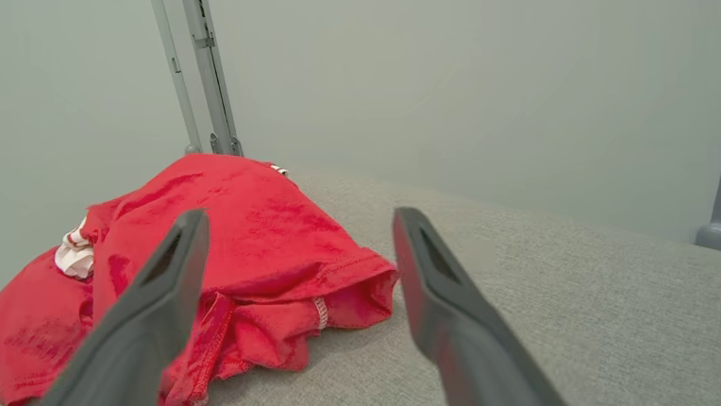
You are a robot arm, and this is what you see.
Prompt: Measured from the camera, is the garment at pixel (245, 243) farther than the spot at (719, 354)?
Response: Yes.

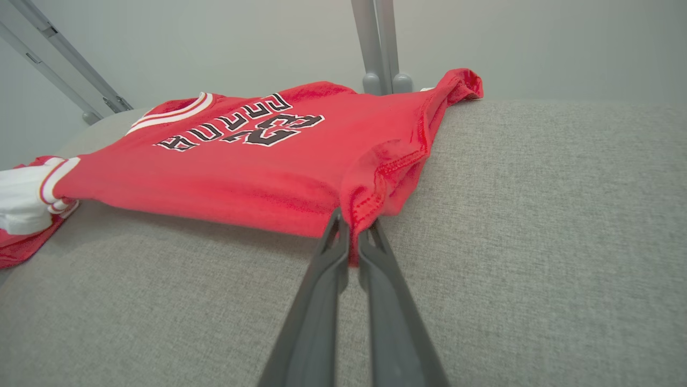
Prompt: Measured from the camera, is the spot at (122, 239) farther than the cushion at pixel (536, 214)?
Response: Yes.

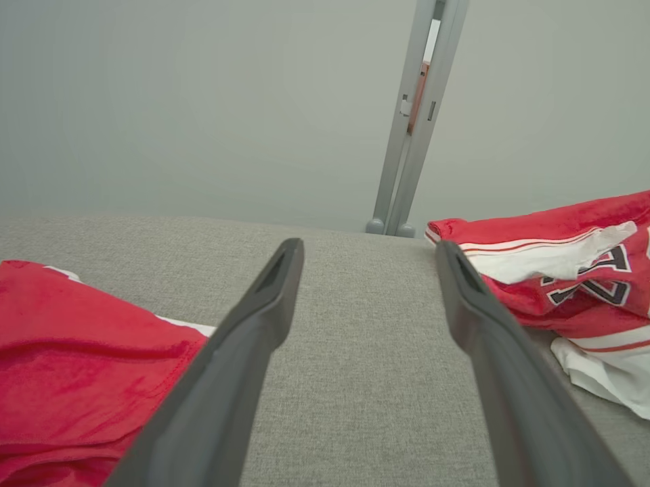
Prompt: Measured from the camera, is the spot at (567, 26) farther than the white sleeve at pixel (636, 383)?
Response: Yes.

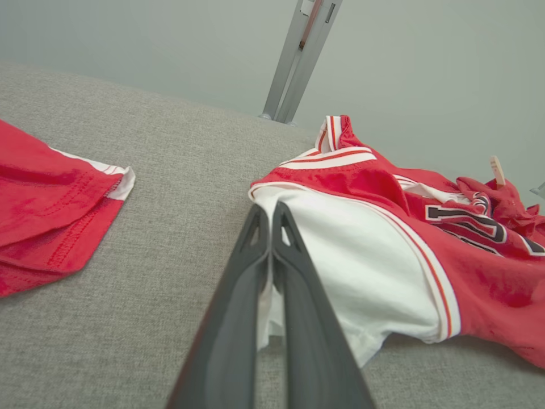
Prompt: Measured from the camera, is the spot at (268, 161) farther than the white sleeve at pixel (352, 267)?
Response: Yes.

